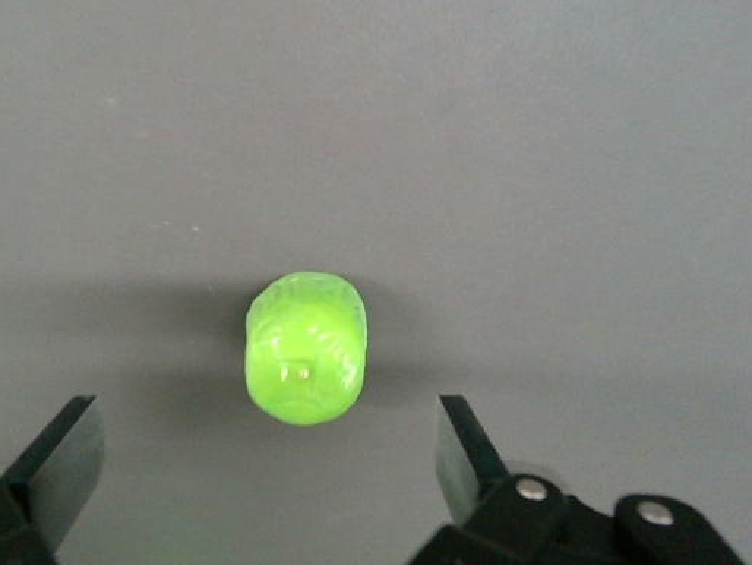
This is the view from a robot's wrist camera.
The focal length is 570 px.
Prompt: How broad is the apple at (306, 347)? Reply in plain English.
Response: The estimated width of the apple at (306, 347) is 6.0 centimetres.

